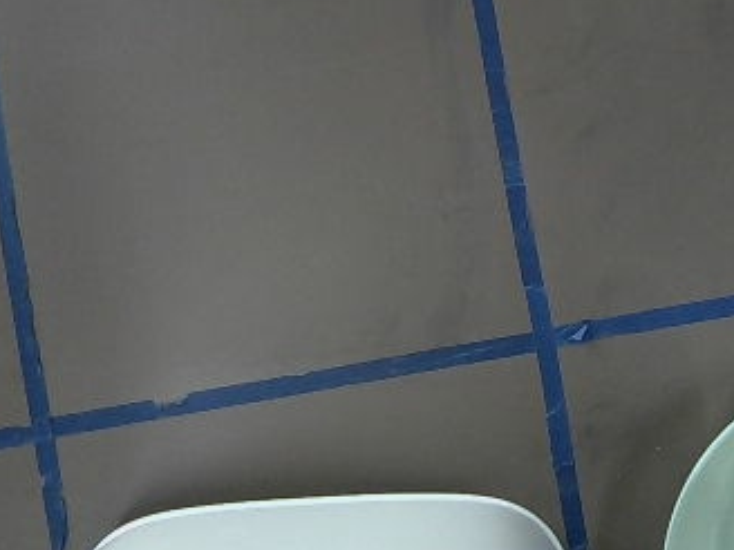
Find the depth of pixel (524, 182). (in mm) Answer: 498 millimetres
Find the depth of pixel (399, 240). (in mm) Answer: 506 millimetres
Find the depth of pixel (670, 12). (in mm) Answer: 487 millimetres
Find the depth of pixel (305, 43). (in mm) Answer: 507 millimetres
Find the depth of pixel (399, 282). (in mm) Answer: 507 millimetres
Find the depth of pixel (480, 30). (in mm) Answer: 498 millimetres
